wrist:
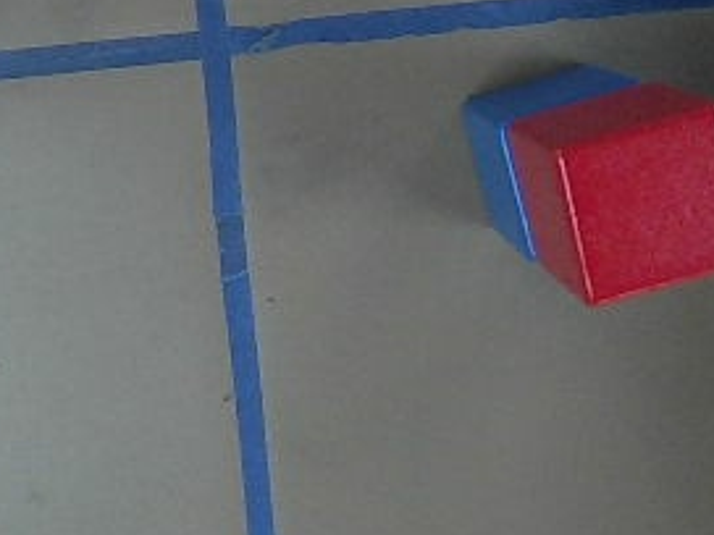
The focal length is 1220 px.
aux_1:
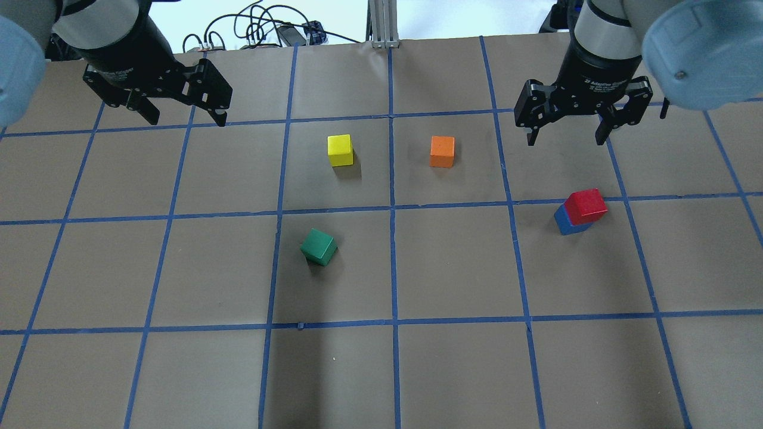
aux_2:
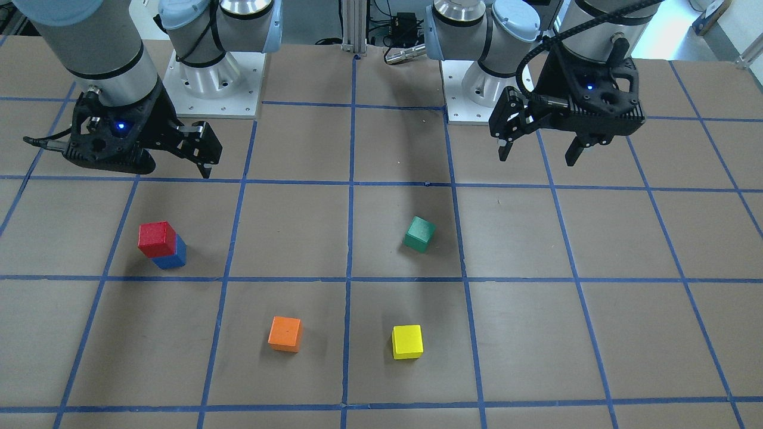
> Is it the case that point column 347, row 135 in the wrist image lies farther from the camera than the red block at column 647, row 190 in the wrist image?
yes
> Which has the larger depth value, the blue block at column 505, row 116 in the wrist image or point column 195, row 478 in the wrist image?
point column 195, row 478 in the wrist image
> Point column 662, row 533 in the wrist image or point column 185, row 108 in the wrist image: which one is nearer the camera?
point column 185, row 108 in the wrist image
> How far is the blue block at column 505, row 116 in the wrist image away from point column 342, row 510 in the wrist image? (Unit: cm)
16.7 centimetres
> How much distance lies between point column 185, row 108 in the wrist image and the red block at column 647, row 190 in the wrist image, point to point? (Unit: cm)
16.1 centimetres
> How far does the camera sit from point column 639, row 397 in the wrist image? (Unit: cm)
47.6 centimetres
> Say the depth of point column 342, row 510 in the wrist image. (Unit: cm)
47.0 centimetres
